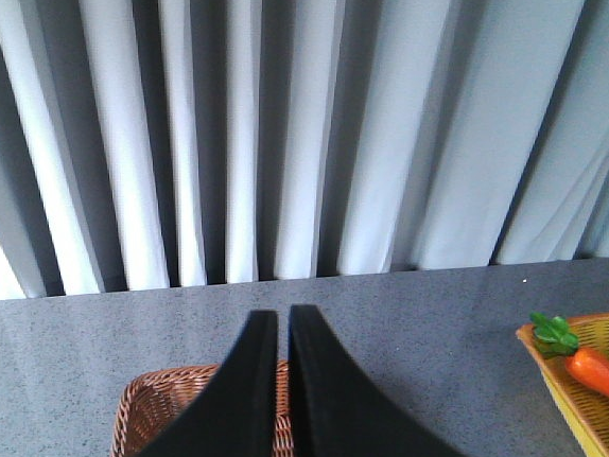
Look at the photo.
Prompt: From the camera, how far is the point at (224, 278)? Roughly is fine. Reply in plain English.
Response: 0.83 m from the camera.

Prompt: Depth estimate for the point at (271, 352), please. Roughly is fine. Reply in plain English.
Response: Its depth is about 0.09 m.

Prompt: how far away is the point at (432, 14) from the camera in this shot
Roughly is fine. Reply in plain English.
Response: Around 0.58 m.

